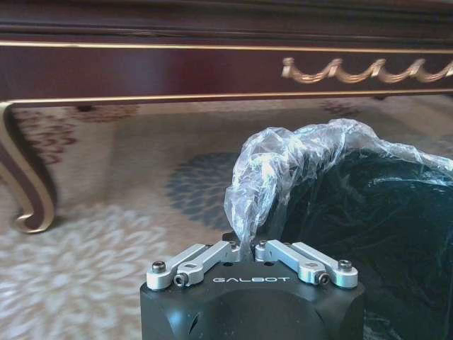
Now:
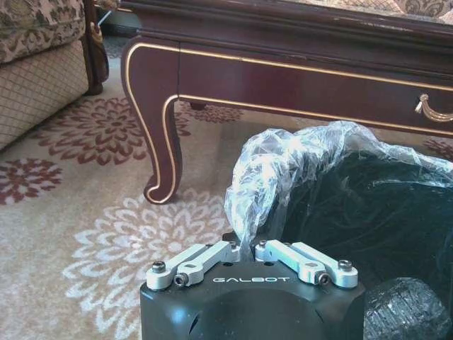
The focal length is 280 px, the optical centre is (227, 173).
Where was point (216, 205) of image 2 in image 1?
[112, 217]
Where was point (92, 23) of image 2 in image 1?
out of view
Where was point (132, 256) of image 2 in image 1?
[3, 309]
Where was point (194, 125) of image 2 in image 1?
[81, 129]
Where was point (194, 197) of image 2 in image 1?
[83, 214]
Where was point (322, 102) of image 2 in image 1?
[188, 82]
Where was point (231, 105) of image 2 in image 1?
[84, 103]
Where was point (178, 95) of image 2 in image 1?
[10, 102]
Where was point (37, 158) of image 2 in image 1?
out of view
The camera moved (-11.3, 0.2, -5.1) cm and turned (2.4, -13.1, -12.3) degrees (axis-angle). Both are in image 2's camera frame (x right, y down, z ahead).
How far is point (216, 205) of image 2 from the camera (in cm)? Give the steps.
In image 1: (112, 217)
Lens distortion: small
With the camera's turn undone = (112, 217) rotated by (-2.4, 13.1, 12.3) degrees = (173, 208)
Disparity in x = 173 - 216 = -43 px
Pixels from centre = 173 - 227 = -54 px
Depth = (focal length * move right - pixels from centre * move ahead) / disparity = (280 * (-11.3) - (-54) * (-5.1)) / (-43) = (-3164 - 275.4) / (-43) = -3439.4 / (-43) = 80.0 cm
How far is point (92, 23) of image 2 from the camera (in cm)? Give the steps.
In image 1: out of view, so can't triangulate
Depth by eye: about 110.6 cm
